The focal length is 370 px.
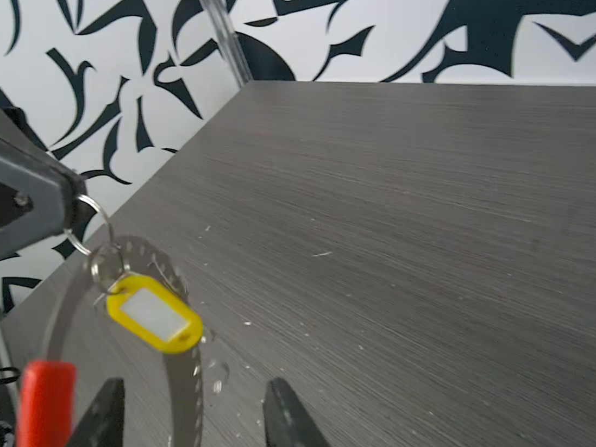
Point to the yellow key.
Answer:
(155, 312)

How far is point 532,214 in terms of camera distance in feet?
1.413

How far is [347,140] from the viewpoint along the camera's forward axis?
590 mm

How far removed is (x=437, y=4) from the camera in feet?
1.883

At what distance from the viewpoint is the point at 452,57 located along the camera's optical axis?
61.7 centimetres

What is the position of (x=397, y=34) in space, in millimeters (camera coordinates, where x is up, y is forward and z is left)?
(288, 632, -153)

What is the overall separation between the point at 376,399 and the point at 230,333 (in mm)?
157

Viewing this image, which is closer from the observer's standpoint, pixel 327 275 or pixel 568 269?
pixel 568 269

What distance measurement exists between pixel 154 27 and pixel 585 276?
74.2cm

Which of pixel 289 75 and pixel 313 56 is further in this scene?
pixel 289 75

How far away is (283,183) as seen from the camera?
567mm

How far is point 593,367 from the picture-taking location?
338mm

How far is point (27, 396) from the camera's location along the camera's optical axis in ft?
0.329

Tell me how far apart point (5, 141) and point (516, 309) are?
1.301ft

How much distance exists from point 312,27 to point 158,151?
0.401m

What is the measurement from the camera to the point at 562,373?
1.109ft

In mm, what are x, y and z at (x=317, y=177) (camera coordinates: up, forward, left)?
(64, 556, -23)

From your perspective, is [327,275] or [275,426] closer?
[275,426]

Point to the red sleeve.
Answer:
(44, 421)
